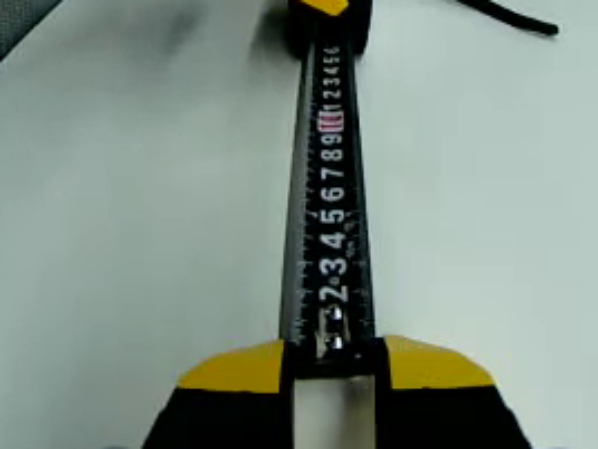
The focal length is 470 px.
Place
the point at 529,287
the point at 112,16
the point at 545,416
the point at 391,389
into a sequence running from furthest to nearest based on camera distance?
the point at 112,16, the point at 529,287, the point at 545,416, the point at 391,389

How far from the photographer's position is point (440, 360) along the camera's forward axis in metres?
0.099

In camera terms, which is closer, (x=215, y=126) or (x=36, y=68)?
(x=215, y=126)

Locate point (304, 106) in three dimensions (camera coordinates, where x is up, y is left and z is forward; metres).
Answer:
(0.050, -0.002, 0.194)

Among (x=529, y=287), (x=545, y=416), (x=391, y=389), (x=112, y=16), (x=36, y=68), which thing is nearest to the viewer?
(x=391, y=389)

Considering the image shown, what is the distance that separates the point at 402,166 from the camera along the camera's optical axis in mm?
192

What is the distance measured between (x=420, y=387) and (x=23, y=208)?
0.590ft

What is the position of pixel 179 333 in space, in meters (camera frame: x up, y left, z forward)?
(-0.037, 0.039, 0.151)

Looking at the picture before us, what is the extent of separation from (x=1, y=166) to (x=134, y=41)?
0.124m

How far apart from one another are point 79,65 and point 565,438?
30.7 cm

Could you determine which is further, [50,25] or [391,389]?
[50,25]

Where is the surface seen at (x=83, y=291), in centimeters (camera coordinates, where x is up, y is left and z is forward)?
(-2.8, 7.9, 16.1)

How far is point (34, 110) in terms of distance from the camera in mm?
234

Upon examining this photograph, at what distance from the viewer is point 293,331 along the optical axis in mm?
129

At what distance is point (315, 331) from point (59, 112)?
19.2 centimetres

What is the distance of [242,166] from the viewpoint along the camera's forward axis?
0.650ft

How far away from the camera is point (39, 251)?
0.568 ft

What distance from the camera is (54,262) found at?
0.556ft

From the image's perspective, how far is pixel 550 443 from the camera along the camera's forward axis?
4.57 inches

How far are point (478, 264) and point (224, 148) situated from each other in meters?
0.118

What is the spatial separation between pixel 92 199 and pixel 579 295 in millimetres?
194

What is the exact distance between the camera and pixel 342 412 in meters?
0.130

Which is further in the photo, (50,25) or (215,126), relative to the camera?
(50,25)
